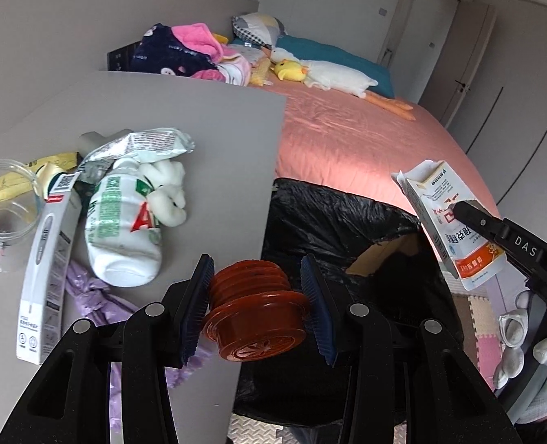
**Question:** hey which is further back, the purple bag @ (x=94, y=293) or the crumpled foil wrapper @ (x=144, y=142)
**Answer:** I'd go with the crumpled foil wrapper.

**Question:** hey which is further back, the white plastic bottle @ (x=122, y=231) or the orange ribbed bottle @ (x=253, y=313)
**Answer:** I'd go with the white plastic bottle.

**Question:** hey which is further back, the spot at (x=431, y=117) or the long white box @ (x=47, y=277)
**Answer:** I'd go with the spot at (x=431, y=117).

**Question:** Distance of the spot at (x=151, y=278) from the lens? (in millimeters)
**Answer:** It's roughly 171 mm from the lens.

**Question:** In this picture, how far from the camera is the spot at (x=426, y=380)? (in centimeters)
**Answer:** 5.0 cm, roughly.

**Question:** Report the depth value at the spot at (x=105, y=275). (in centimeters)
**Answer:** The spot at (x=105, y=275) sits about 14.9 cm away.

